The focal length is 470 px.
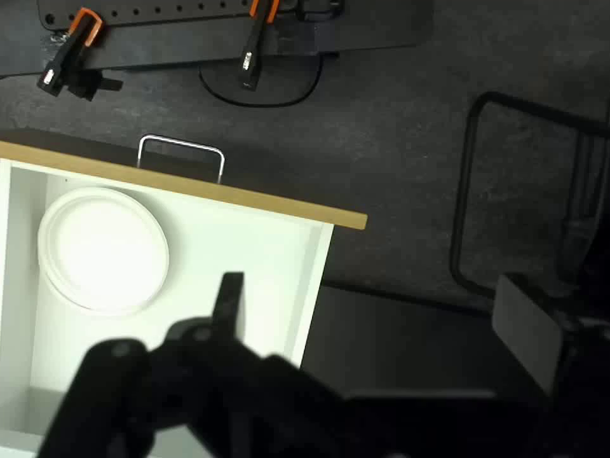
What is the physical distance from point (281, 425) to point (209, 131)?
128.9cm

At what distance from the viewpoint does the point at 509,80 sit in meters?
1.296

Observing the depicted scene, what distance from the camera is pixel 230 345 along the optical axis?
111 millimetres

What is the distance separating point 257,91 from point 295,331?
0.847 meters

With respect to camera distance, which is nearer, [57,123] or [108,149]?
[108,149]

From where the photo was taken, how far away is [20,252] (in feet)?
1.879

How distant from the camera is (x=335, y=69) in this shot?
1.269m

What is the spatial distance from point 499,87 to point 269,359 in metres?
1.376

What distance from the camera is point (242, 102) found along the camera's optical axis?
1.281 metres

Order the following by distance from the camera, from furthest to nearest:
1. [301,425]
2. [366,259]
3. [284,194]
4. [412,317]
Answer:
1. [366,259]
2. [412,317]
3. [284,194]
4. [301,425]

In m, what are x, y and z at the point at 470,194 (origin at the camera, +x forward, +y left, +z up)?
(1.366, -0.470, 0.097)

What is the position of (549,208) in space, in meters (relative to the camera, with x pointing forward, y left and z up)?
(1.389, -0.701, 0.058)

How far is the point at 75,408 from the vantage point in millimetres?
88

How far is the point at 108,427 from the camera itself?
0.083 m

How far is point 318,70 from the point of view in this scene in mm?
1223

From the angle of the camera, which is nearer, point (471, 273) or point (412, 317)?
point (412, 317)

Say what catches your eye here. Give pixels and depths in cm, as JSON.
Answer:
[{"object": "floor", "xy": [388, 140], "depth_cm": 131.9}, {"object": "drawer", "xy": [197, 261], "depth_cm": 64.7}]

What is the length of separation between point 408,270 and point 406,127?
1.370 feet
